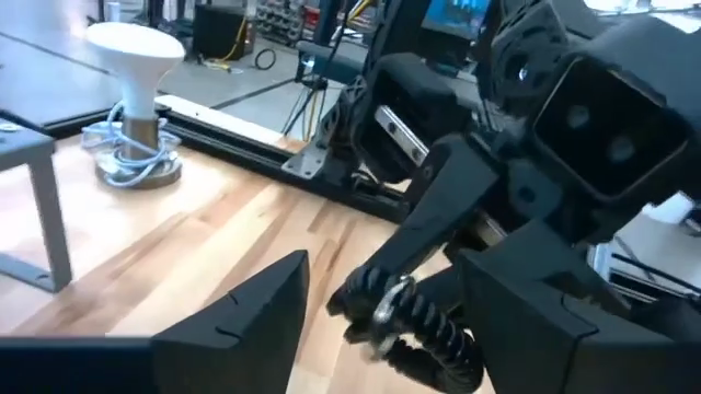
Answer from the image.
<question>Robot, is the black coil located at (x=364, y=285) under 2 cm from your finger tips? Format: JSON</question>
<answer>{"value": true}</answer>
